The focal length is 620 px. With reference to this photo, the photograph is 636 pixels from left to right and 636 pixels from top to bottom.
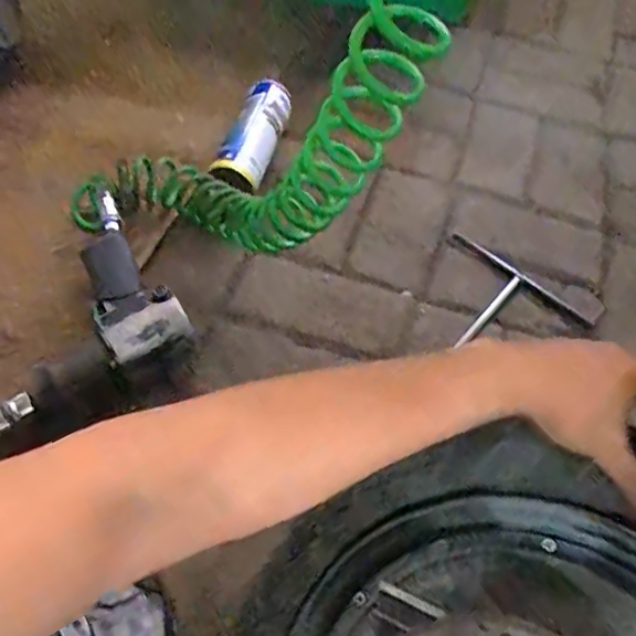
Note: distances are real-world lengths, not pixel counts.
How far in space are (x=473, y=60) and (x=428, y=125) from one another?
0.21m

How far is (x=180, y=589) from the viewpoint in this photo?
1.791ft

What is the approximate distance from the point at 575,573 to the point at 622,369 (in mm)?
133

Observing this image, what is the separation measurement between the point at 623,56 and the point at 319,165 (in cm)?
84.1

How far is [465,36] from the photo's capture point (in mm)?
1052

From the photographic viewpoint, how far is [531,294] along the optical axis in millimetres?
766

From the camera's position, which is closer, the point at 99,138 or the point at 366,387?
the point at 366,387

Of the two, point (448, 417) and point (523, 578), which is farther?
point (523, 578)

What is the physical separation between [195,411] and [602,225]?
2.535 ft

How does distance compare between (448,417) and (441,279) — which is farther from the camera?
(441,279)

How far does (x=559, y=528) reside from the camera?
0.40 metres

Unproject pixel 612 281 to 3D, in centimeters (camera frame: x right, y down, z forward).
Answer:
(38.8, -4.9, 81.7)

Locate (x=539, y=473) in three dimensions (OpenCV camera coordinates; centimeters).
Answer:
(14.8, 10.3, 41.4)

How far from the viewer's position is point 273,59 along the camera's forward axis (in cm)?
109.9

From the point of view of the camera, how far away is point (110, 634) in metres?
0.52

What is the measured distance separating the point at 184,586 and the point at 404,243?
491 millimetres

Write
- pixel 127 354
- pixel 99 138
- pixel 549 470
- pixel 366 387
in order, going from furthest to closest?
pixel 99 138 → pixel 127 354 → pixel 549 470 → pixel 366 387

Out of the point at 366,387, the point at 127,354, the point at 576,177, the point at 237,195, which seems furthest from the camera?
the point at 576,177

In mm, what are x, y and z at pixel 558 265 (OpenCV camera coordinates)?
(319, -70, 824)

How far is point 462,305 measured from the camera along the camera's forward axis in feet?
2.44

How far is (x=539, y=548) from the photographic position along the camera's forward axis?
1.316 ft

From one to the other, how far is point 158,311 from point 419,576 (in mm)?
353

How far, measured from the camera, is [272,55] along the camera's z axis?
109.5 centimetres
